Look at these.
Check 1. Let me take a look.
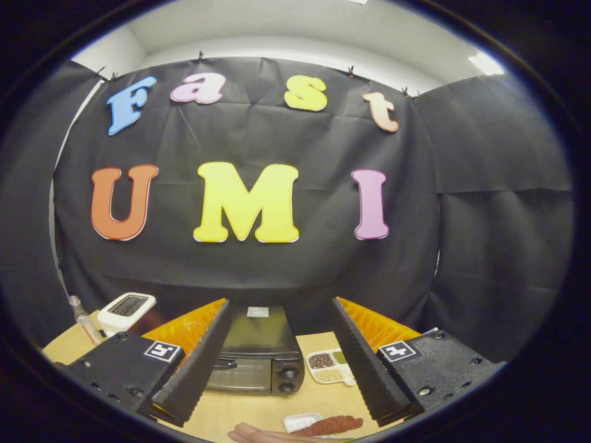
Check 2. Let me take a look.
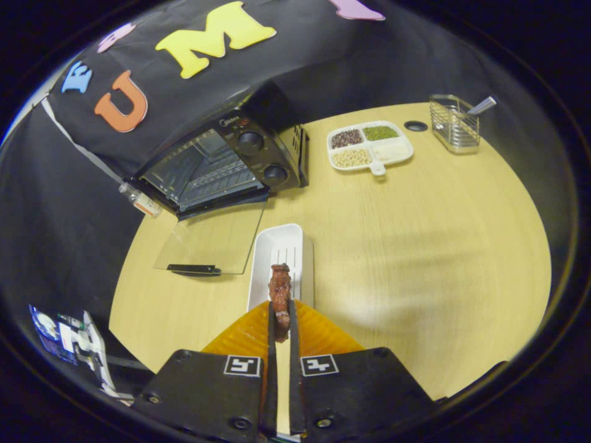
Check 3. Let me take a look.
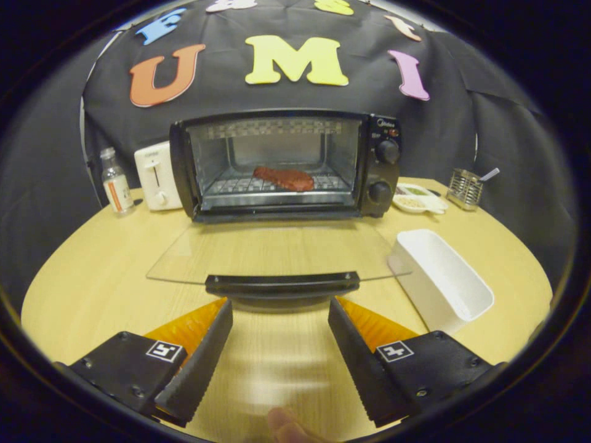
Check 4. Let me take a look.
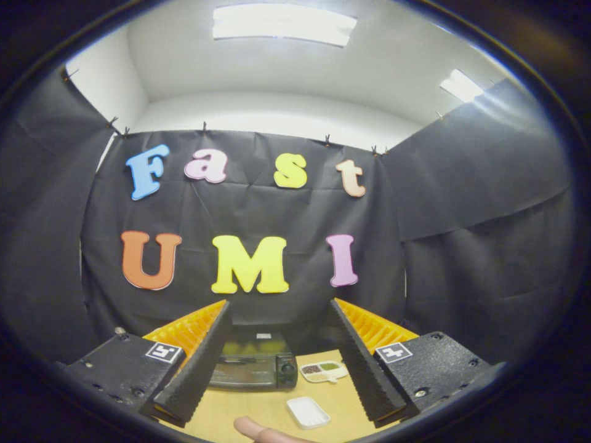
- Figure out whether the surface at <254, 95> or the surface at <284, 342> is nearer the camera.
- the surface at <284, 342>
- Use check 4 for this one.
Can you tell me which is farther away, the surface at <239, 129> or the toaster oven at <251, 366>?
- the surface at <239, 129>
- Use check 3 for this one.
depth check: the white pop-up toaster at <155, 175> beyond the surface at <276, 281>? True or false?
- true
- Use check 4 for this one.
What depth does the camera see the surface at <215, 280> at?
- 775 millimeters
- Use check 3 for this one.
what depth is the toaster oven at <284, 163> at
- 469 millimeters
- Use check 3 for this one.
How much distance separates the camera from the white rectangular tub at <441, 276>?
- 189 millimeters
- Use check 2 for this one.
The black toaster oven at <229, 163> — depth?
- 454 millimeters
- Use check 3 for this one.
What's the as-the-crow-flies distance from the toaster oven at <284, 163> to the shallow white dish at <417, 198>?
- 340 millimeters
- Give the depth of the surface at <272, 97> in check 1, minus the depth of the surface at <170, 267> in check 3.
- 440 millimeters
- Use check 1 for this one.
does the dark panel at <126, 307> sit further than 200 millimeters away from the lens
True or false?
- true
